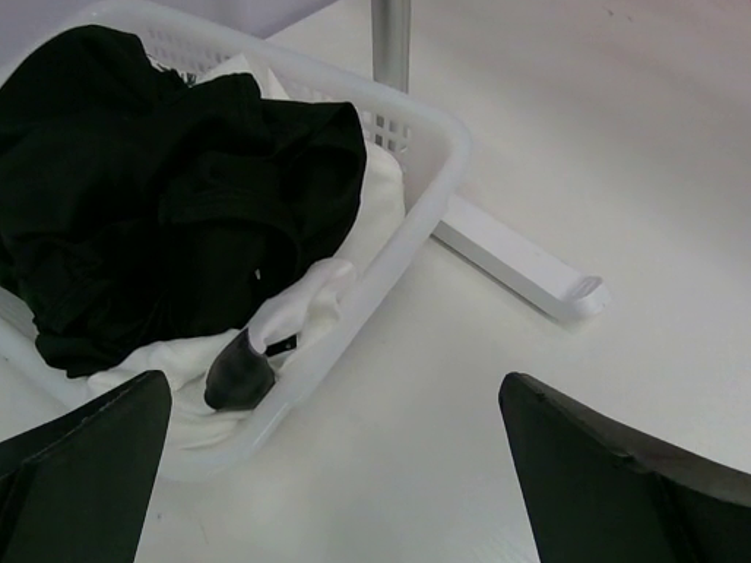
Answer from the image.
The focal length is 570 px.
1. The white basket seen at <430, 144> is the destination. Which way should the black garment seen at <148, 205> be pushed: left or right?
right
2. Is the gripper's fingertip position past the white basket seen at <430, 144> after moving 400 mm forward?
yes
